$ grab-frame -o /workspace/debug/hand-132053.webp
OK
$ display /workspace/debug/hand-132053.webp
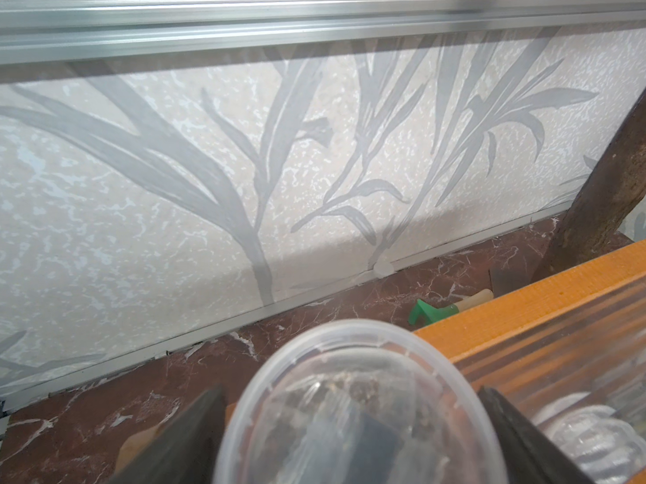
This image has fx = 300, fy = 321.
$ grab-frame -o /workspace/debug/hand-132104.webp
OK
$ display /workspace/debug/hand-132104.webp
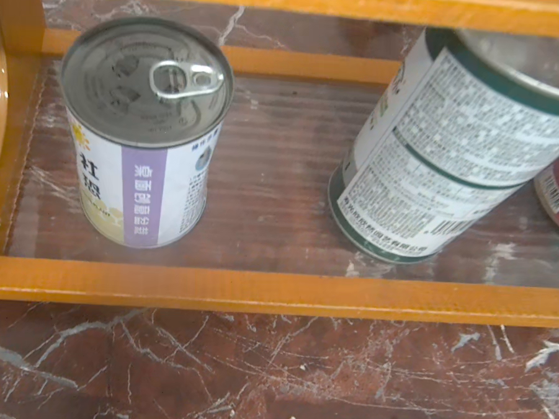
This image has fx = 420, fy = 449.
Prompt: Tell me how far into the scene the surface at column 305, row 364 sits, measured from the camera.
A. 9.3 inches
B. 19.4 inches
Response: A

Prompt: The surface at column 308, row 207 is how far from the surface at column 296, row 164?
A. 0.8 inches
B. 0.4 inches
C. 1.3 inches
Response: C

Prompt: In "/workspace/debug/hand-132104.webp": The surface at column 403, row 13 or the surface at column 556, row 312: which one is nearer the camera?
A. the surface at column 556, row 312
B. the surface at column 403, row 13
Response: B

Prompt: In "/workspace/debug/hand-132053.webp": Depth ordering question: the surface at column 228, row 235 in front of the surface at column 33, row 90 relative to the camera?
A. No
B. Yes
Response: A

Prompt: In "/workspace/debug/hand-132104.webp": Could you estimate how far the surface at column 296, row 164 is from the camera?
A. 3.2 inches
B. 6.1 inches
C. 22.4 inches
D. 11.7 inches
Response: D

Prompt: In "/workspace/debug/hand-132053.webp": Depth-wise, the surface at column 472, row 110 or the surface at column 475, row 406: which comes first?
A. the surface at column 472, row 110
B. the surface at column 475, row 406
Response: B

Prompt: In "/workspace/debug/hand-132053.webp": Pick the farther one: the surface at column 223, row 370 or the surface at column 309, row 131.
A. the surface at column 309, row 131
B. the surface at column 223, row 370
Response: B

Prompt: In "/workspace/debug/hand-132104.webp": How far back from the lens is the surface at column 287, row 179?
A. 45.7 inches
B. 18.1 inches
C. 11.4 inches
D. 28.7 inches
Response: C

